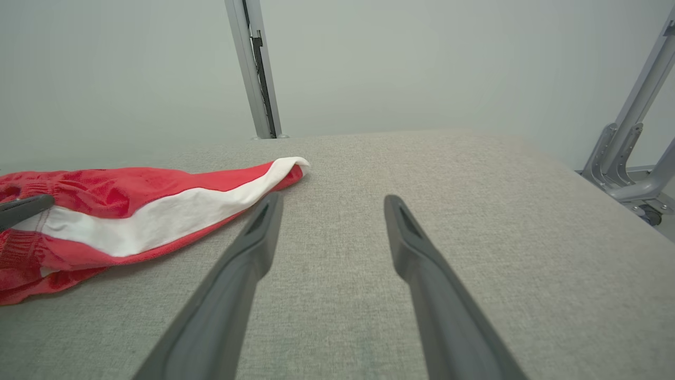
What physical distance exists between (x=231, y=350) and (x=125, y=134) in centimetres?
87.1

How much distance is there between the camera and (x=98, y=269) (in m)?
0.20

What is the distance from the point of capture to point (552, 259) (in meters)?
0.19

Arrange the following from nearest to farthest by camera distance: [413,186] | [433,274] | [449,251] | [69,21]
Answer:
[433,274], [449,251], [413,186], [69,21]

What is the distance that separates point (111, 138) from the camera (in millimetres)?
705

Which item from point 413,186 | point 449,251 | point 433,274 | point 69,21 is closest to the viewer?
point 433,274

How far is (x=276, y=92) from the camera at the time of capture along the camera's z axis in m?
0.67

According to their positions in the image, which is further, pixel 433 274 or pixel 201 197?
pixel 201 197

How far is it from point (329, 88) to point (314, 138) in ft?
0.99

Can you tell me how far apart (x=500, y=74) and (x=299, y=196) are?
2.161 ft

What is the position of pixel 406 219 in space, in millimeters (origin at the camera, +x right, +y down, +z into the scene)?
(25, 12, 93)

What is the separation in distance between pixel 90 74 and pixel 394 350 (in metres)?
0.88

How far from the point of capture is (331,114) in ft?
2.31

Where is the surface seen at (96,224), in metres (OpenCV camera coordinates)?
(-0.188, 0.029, 0.196)

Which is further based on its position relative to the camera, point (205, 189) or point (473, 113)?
point (473, 113)

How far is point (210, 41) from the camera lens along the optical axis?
0.59 meters

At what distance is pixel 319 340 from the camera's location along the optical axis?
0.16 metres

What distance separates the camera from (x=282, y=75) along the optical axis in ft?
2.12

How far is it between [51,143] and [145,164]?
0.66 meters

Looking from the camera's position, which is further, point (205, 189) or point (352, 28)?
point (352, 28)

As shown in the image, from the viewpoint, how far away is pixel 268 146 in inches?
15.47

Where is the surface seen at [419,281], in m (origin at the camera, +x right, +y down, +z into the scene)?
(0.024, 0.027, 0.073)

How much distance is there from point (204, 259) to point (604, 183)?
1.02 metres
